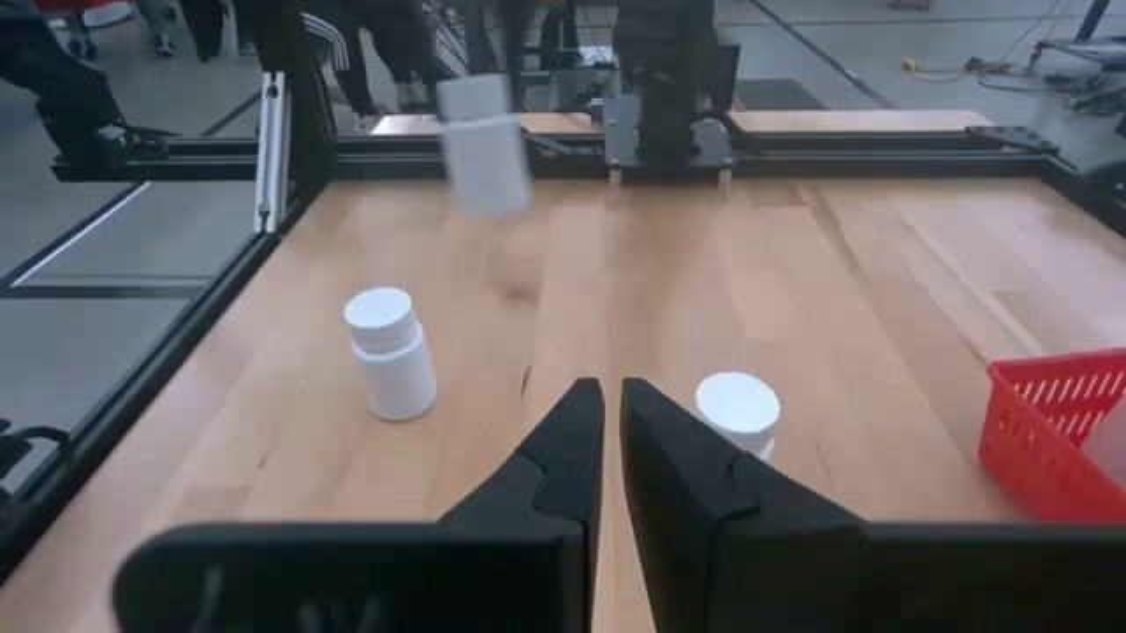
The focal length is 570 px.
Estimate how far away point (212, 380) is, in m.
0.363
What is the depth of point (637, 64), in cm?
51.4
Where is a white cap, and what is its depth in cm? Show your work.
Location: (736, 401)
Opposite edges: (705, 378), (772, 432)
Apparent span = √((772 − 705)² + (432 − 378)²) = 86 px
Actual span ≈ 3.6 cm
Depth = focal length × actual span / apparent span = 570 × 3.6 / 86 = 23.9 cm
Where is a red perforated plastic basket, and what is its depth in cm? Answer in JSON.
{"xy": [1058, 392], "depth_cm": 28.2}
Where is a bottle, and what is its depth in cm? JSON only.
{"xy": [389, 334], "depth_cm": 29.7}
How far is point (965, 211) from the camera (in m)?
0.514
